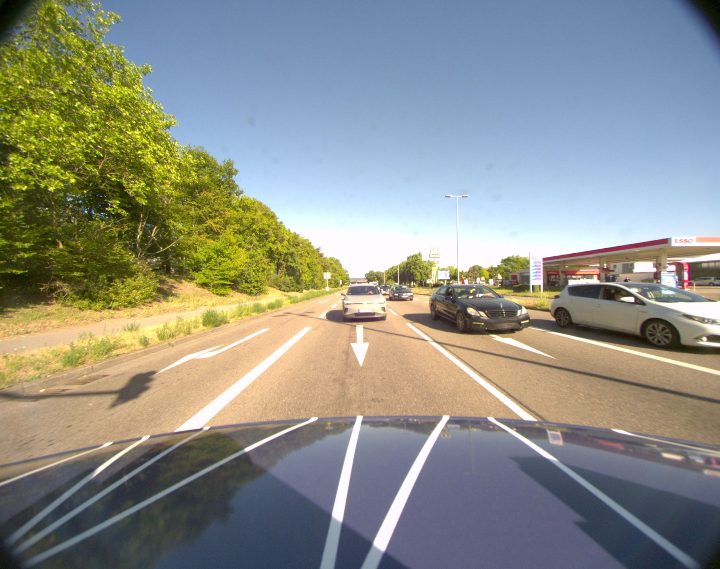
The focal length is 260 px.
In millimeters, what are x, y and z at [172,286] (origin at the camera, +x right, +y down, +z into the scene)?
(-13267, 153, 18085)

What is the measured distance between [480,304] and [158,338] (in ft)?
31.8

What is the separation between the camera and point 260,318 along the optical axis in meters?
13.7

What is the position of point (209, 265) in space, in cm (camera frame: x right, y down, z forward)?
(-1213, -152, 2058)

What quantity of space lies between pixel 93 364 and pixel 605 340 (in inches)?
488

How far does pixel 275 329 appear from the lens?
402 inches

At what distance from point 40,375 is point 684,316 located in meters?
12.7

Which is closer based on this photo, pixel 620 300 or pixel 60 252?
pixel 620 300

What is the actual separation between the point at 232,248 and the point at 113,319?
11849 mm

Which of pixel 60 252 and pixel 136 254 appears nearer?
pixel 60 252

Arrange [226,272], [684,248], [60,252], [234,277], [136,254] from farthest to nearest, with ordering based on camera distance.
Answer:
[684,248] > [234,277] > [226,272] > [136,254] > [60,252]

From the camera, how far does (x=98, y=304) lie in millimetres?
10930

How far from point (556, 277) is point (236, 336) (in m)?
69.3

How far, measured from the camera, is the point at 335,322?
37.8 ft

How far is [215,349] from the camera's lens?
7.30m

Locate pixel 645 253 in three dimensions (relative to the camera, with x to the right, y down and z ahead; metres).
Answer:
(41.20, -4.42, 36.94)

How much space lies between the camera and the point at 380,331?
9139 millimetres

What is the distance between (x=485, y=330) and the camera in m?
8.57

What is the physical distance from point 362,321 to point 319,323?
1.93 metres

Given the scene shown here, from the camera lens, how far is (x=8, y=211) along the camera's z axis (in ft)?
23.7

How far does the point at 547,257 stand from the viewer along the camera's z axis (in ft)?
156

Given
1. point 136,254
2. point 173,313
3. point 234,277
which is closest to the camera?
point 173,313

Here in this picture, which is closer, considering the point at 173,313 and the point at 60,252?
the point at 60,252
